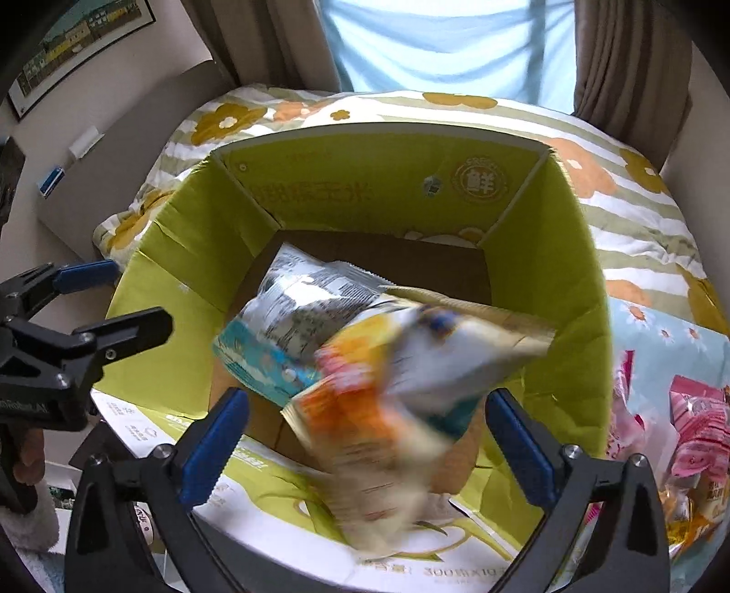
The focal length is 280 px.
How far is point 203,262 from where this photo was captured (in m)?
0.242

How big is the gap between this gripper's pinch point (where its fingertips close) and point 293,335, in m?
0.055

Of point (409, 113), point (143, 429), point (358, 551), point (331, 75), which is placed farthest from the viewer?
point (331, 75)

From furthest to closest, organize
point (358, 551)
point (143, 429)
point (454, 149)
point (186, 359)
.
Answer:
point (186, 359), point (454, 149), point (143, 429), point (358, 551)

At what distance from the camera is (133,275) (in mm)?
175

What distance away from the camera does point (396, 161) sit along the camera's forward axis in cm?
19.0

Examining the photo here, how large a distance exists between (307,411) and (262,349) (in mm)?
74

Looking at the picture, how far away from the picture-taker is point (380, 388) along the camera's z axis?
10.0 cm

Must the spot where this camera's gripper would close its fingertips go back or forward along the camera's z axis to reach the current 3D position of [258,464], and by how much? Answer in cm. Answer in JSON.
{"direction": "forward", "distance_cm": 3.7}

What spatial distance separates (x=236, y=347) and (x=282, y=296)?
50 millimetres

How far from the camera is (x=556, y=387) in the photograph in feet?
0.378

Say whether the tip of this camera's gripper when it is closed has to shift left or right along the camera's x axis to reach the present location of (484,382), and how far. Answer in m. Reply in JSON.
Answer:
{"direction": "right", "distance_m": 0.044}

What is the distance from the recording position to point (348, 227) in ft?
0.901

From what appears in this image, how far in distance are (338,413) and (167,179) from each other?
1.040 metres

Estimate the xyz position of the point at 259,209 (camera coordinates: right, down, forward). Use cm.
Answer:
(-11.6, -11.3, 28.0)

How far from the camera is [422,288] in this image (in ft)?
0.788

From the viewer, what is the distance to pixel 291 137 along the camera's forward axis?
0.623 ft

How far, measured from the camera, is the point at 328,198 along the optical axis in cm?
24.5

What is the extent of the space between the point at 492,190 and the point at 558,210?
0.217 ft

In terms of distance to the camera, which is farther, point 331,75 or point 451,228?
point 331,75

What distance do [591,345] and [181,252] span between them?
307mm

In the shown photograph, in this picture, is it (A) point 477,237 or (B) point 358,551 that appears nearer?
(B) point 358,551

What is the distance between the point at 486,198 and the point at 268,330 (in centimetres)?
18.7

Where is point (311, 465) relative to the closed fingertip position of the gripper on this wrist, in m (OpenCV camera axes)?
(-0.042, 0.083, 0.064)

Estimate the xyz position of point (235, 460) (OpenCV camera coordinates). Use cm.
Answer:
(-8.5, 9.8, 15.3)

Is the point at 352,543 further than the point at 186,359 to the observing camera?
No

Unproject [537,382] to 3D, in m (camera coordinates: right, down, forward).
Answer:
(0.099, 0.040, 0.134)
